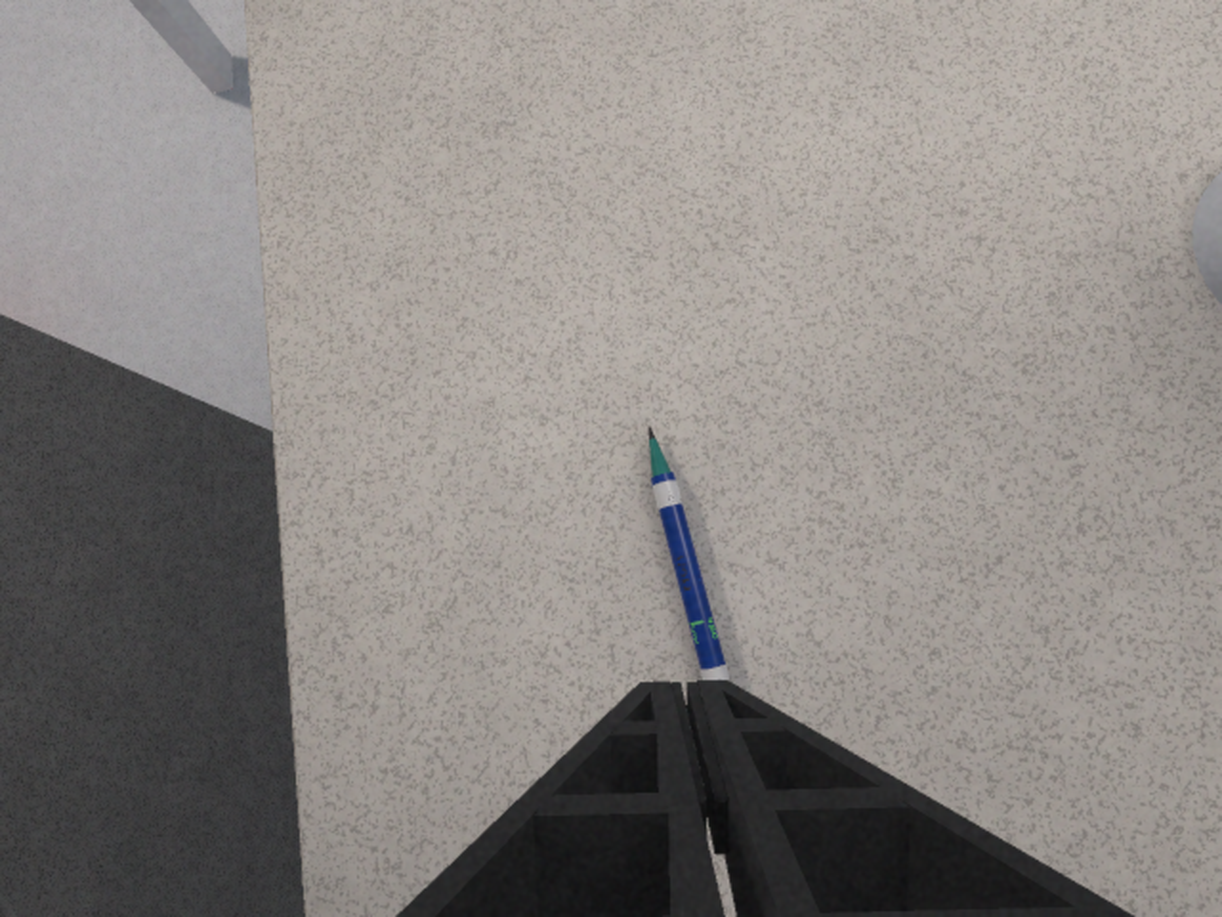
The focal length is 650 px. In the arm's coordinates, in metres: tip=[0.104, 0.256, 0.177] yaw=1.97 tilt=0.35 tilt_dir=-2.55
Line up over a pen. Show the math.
Pen: pixel (686, 566)
Going straight down, the gripper lands at: (675, 647)
Gap right in the picture: about 0.006 m
Gap up in the picture: about 0.029 m
Picture right, in the arm's axes = (cos(yaw), sin(yaw)) = (cos(1.97), sin(1.97)) = (-0.389, 0.921)
Picture up, in the arm's axes = (-sin(yaw), cos(yaw)) = (-0.921, -0.389)
Move = gap right * picture right + gap up * picture up = 0.006 * (-0.389, 0.921) + 0.029 * (-0.921, -0.389) = (-0.029, -0.006) m
Target = tip + move = (0.104, 0.256) + (-0.029, -0.006) = (0.075, 0.250) m
Length of the move = sqrt((-0.029)^2 + (-0.006)^2) = 0.030 m
Lined up before moving (within 0.02 m)? 0.030 >= 0.02, so no
